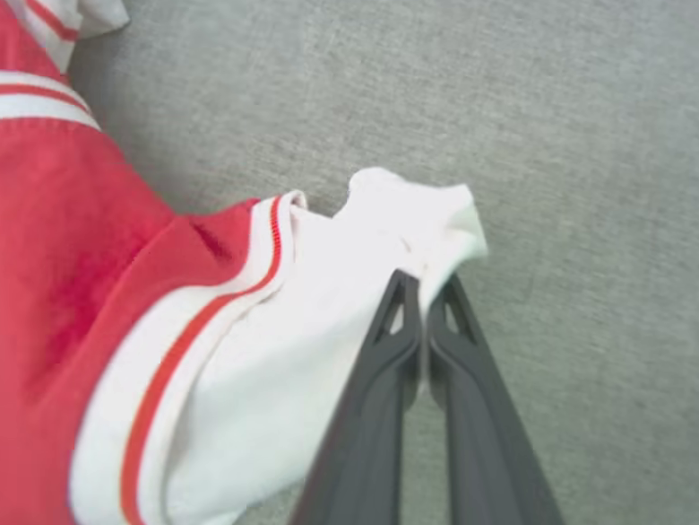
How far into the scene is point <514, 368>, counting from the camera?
It's about 13.5 cm away.
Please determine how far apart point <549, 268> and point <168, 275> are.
Straight line: 11.2 cm.
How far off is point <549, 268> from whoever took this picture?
Somewhere near 13.7 cm.
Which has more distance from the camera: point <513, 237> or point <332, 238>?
The farther one is point <513, 237>.
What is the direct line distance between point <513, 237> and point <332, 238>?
Close to 6.3 cm.
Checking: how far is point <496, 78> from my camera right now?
Estimated at 14.7 cm.
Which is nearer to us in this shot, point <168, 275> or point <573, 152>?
That would be point <168, 275>.
